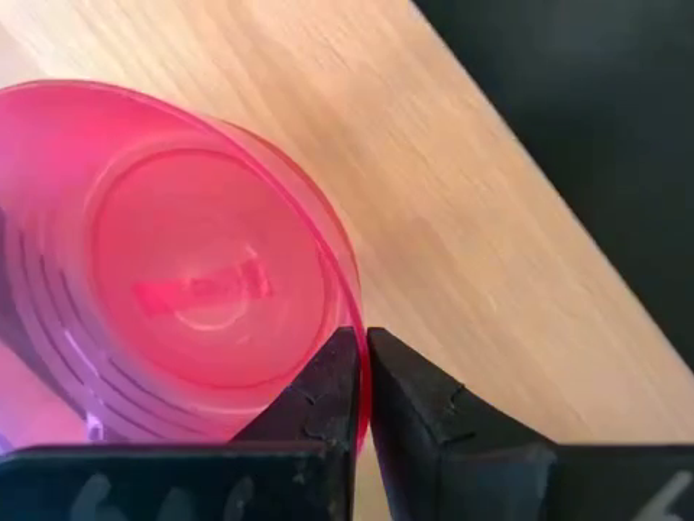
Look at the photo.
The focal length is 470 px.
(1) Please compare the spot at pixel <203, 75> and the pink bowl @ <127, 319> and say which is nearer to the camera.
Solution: The pink bowl @ <127, 319>.
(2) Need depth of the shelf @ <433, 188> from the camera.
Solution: 16.9 cm.
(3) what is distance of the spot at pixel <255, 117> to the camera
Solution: 17.3 cm.
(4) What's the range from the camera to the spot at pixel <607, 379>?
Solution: 17.9 cm.
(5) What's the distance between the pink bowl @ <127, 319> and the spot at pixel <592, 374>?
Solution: 16.7 cm.
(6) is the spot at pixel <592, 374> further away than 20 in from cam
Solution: No.
